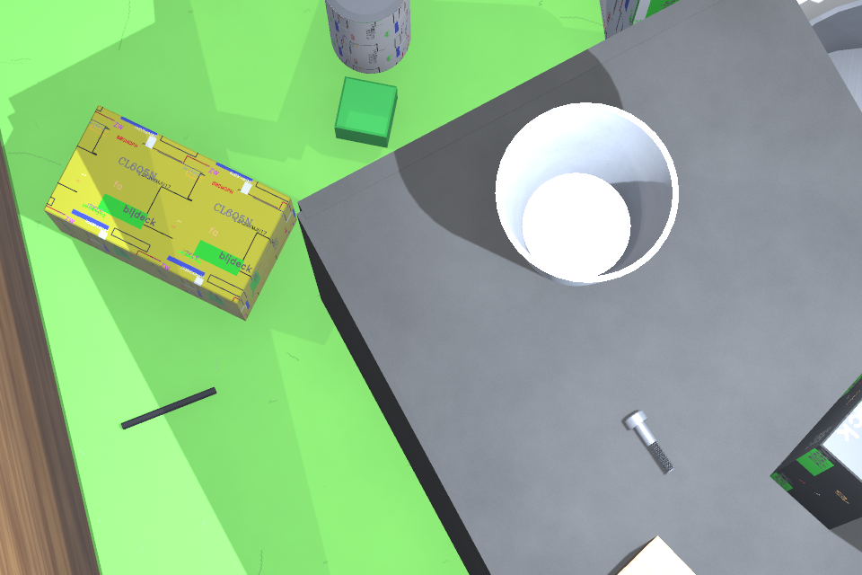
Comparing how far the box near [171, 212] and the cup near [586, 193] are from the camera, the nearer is the cup.
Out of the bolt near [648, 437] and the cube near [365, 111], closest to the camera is the bolt.
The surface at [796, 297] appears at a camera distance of 4.2 feet.
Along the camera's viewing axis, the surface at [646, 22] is 4.3 feet out.
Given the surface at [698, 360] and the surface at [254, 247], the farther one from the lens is the surface at [254, 247].
